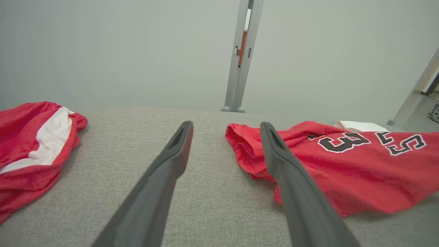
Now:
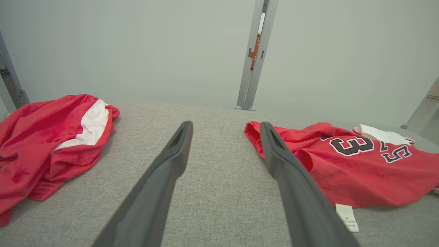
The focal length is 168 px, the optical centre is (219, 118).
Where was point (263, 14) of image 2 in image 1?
[249, 10]
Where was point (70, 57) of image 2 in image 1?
[40, 57]
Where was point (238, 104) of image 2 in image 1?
[225, 105]
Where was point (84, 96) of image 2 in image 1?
[45, 103]
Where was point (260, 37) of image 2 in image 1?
[246, 34]
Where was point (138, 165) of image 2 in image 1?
[103, 187]
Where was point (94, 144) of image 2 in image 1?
[50, 163]
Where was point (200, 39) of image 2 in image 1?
[182, 37]
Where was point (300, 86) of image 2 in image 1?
[289, 85]
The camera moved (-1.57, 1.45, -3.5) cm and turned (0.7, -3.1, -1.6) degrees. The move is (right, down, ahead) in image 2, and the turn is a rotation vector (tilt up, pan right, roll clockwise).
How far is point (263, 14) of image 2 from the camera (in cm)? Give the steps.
Match in image 1: (249, 10)
Lens distortion: small
Without the rotation = (249, 10) rotated by (-0.7, 3.1, 1.6) degrees = (261, 13)
Disparity in x = 261 - 263 = -2 px, too small to triangulate
Depth: about 63.1 cm
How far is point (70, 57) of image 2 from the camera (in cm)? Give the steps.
Match in image 1: (40, 57)
Lens distortion: too large to triangulate
Depth: about 65.7 cm
